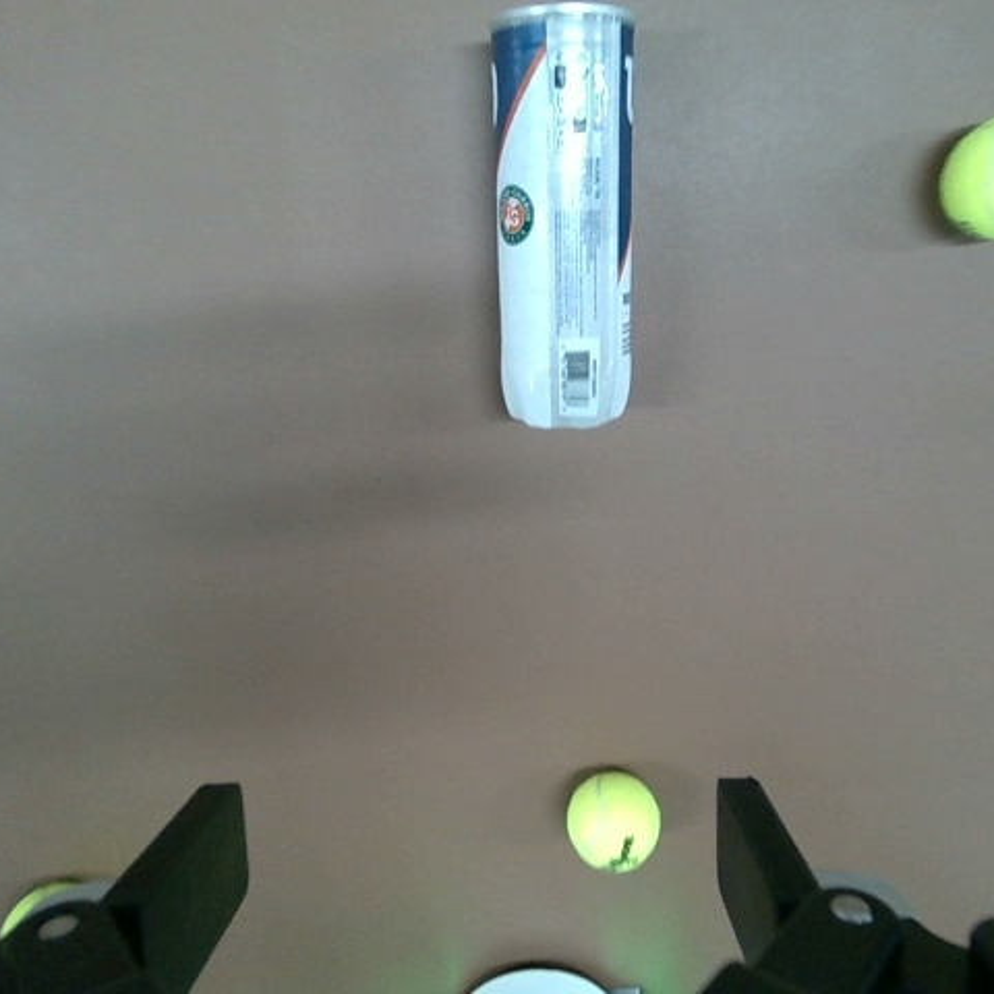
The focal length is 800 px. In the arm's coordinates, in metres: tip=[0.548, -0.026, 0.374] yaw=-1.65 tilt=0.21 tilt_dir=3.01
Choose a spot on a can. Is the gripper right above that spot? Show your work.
Can: at (564, 56)
Spot straight below the gripper: (518, 407)
Offset right in the picture: about 0.027 m
Offset up in the picture: about 0.188 m
Picture right, in the arm's axes = (cos(yaw), sin(yaw)) = (cos(-1.65), sin(-1.65)) = (-0.079, -0.997)
Picture up, in the arm's axes = (-sin(yaw), cos(yaw)) = (0.997, -0.079)
Move = offset right * picture right + offset up * picture up = 0.027 * (-0.079, -0.997) + 0.188 * (0.997, -0.079) = (0.185, -0.042) m
Target = tip + move = (0.548, -0.026) + (0.185, -0.042) = (0.733, -0.068) m
Length of the move = sqrt(0.185^2 + (-0.042)^2) = 0.190 m
Lined up (within 0.02 m)? 0.190 >= 0.02, so no
